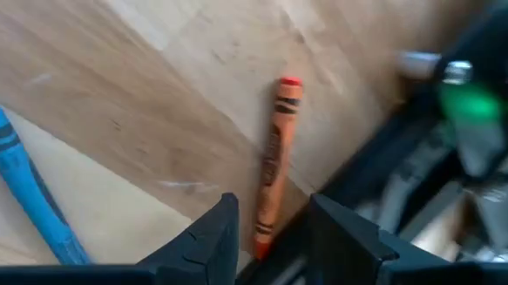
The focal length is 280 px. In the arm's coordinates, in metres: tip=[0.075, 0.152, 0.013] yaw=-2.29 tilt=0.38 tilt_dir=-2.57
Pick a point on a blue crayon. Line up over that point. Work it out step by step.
Blue crayon: pixel (21, 185)
Where the gripper would land: (252, 171)
Gap right in the picture ≈ -0.085 m
Gap up in the picture ≈ 0.016 m (measured in the arm's xy plane; from this camera angle, the point appears below the landing spot)
Picture right, in the arm's axes = (cos(yaw), sin(yaw)) = (cos(-2.29), sin(-2.29)) = (-0.659, -0.752)
Picture up, in the arm's axes = (-sin(yaw), cos(yaw)) = (0.752, -0.659)
Move = gap right * picture right + gap up * picture up = -0.085 * (-0.659, -0.752) + 0.016 * (0.752, -0.659) = (0.068, 0.053) m
New position = tip + move = (0.075, 0.152) + (0.068, 0.053) = (0.143, 0.205) m
Length of the move = sqrt(0.068^2 + 0.053^2) = 0.086 m
Lined up before the move (within 0.02 m)? 0.086 >= 0.02, so no
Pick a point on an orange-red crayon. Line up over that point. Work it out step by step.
Orange-red crayon: pixel (274, 166)
Where the gripper would land: (252, 171)
Gap right in the picture ≈ 0.009 m
Gap up in the picture ≈ 0.004 m
Picture right, in the arm's axes = (cos(yaw), sin(yaw)) = (cos(-2.29), sin(-2.29)) = (-0.659, -0.752)
Picture up, in the arm's axes = (-sin(yaw), cos(yaw)) = (0.752, -0.659)
Move = gap right * picture right + gap up * picture up = 0.009 * (-0.659, -0.752) + 0.004 * (0.752, -0.659) = (-0.003, -0.009) m
New position = tip + move = (0.075, 0.152) + (-0.003, -0.009) = (0.072, 0.143) m
Length of the move = sqrt((-0.003)^2 + (-0.009)^2) = 0.009 m
Lined up before the move (within 0.02 m)? 0.009 < 0.02, so yes
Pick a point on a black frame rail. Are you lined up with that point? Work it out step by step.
Black frame rail: pixel (361, 188)
Where the gripper would land: (252, 171)
Gap right in the picture ≈ 0.052 m
Gap up in the picture ≈ -0.013 m
Picture right, in the arm's axes = (cos(yaw), sin(yaw)) = (cos(-2.29), sin(-2.29)) = (-0.659, -0.752)
Picture up, in the arm's axes = (-sin(yaw), cos(yaw)) = (0.752, -0.659)
Move = gap right * picture right + gap up * picture up = 0.052 * (-0.659, -0.752) + (-0.013) * (0.752, -0.659) = (-0.044, -0.031) m
New position = tip + move = (0.075, 0.152) + (-0.044, -0.031) = (0.031, 0.121) m
Length of the move = sqrt((-0.044)^2 + (-0.031)^2) = 0.054 m
Lined up (within 0.02 m)? 0.054 >= 0.02, so no
